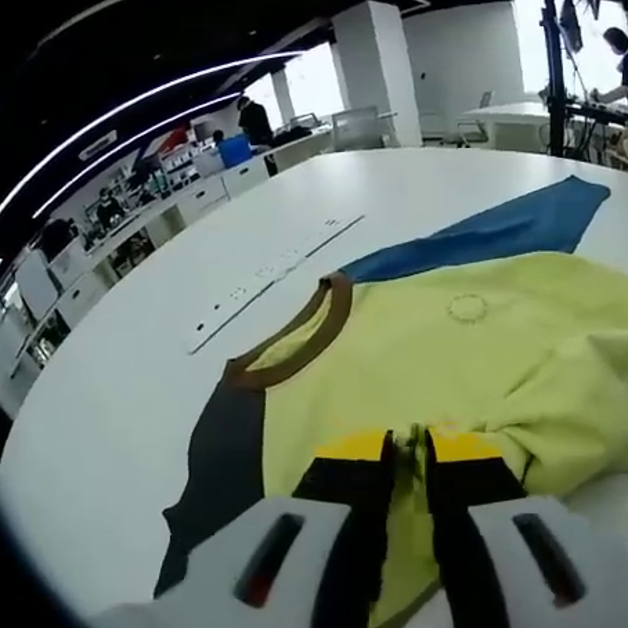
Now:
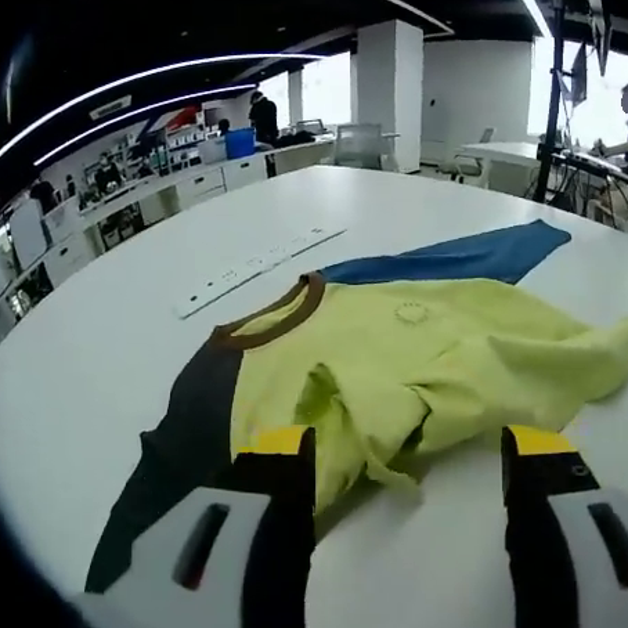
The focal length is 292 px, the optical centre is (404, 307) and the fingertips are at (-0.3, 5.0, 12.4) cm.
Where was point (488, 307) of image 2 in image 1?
[560, 287]
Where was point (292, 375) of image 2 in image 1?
[333, 413]
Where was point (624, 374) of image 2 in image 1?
out of view
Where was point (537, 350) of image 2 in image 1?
out of view
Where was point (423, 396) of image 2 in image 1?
[520, 439]
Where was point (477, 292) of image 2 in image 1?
[540, 269]
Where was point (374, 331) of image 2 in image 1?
[426, 338]
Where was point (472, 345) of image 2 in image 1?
[570, 352]
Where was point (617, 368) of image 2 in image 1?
out of view
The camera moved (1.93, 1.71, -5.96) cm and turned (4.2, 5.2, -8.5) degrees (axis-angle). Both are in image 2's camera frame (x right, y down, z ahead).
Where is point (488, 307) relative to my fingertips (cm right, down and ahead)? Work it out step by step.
Same point in image 1: (560, 287)
Lens distortion: too large to triangulate
Depth ≈ 28.6 cm
Right of the camera ≈ 8.5 cm
Down from the camera ≈ 0.1 cm
Offset = (right, down, depth) − fingertips = (8.5, 0.1, 28.6) − (-0.3, 5.0, 12.4) = (8.8, -4.9, 16.2) cm
Between the fingers? no
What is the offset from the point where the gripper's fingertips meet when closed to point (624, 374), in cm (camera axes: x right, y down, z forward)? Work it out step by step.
Same point in image 1: out of view, so can't triangulate
Depth ≈ 20.3 cm
Right of the camera ≈ 19.8 cm
Down from the camera ≈ 6.1 cm
Offset = (right, down, depth) − fingertips = (19.8, 6.1, 20.3) − (-0.3, 5.0, 12.4) = (20.1, 1.1, 7.9) cm
Between the fingers? no
